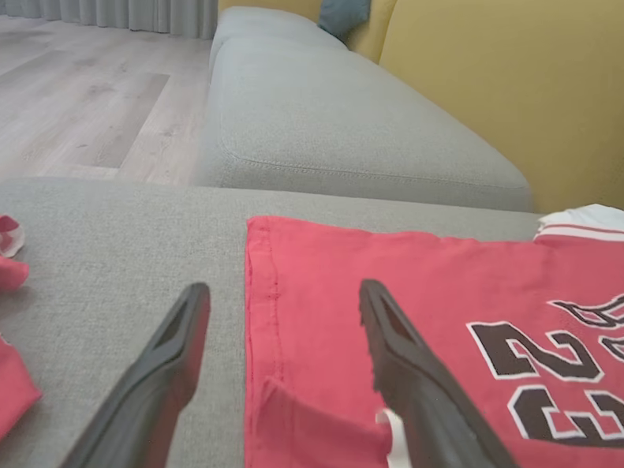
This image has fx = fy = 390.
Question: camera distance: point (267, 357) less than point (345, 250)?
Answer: yes

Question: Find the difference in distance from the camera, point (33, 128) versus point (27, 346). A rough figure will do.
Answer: approximately 109 cm

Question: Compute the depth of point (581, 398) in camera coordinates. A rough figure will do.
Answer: approximately 22 cm

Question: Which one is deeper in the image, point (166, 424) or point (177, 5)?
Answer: point (177, 5)

